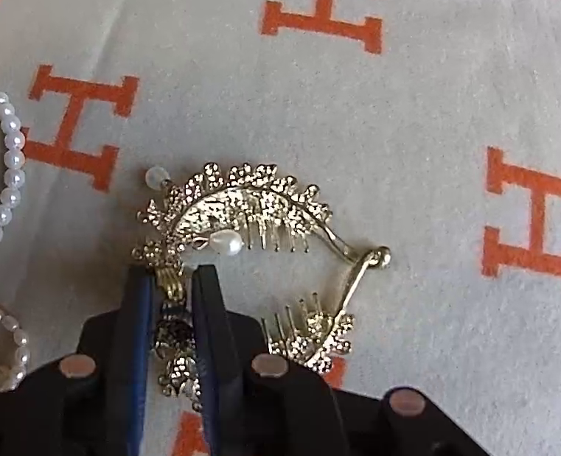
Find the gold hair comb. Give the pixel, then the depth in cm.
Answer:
(242, 214), 13.7 cm

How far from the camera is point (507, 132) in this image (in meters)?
0.149

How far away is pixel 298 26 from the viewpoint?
0.511ft

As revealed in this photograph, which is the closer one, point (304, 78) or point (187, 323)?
point (187, 323)

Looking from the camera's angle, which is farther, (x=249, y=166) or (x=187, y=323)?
(x=249, y=166)

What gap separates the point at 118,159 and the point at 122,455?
107 mm

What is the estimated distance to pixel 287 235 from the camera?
0.141 metres

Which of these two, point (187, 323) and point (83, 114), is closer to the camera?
point (187, 323)

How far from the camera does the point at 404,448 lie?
6.3 cm

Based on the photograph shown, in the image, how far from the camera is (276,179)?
142 mm

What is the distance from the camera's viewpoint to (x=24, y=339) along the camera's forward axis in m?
0.131

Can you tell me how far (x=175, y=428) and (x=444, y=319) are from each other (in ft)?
0.293

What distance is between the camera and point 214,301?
0.099m

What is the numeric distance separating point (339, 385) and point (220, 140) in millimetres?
88

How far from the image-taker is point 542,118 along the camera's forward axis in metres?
0.150

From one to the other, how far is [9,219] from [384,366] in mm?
136

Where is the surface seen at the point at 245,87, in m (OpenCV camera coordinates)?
(-0.011, -0.048, 0.151)

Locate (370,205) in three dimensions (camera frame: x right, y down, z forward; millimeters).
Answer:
(29, -6, 143)
